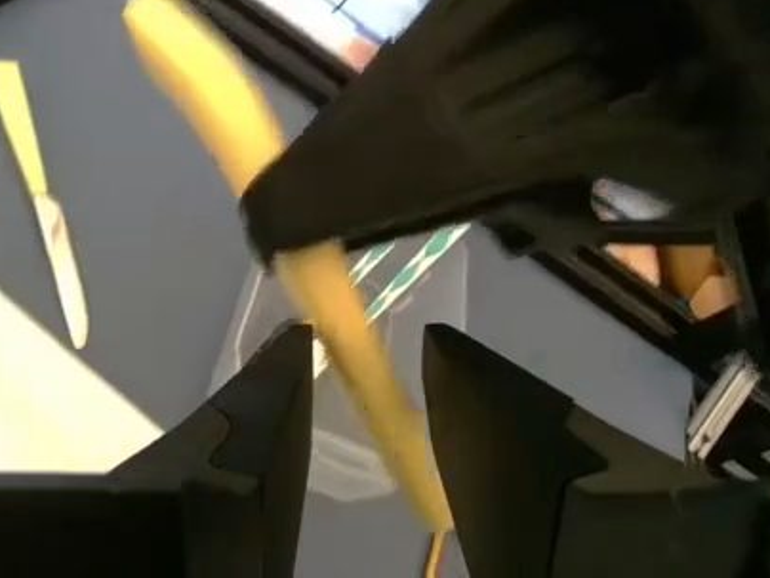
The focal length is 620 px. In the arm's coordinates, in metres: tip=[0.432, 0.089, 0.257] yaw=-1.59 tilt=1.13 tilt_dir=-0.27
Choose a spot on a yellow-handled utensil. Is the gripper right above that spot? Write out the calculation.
Yellow-handled utensil: at (313, 281)
Where the gripper would land: (365, 348)
Gap right in the picture ≈ -0.013 m
Gap up in the picture ≈ 0.007 m
Picture right, in the arm's axes = (cos(yaw), sin(yaw)) = (cos(-1.59), sin(-1.59)) = (-0.019, -1.000)
Picture up, in the arm's axes = (-sin(yaw), cos(yaw)) = (1.000, -0.019)
Move = gap right × picture right + gap up × picture up = -0.013 × (-0.019, -1.000) + 0.007 × (1.000, -0.019) = (0.007, 0.013) m
Target = tip + move = (0.432, 0.089) + (0.007, 0.013) = (0.439, 0.102) m
Length of the move = √(0.007² + 0.013²) = 0.015 m
Lined up (within 0.02 m)? 0.015 < 0.02, so yes
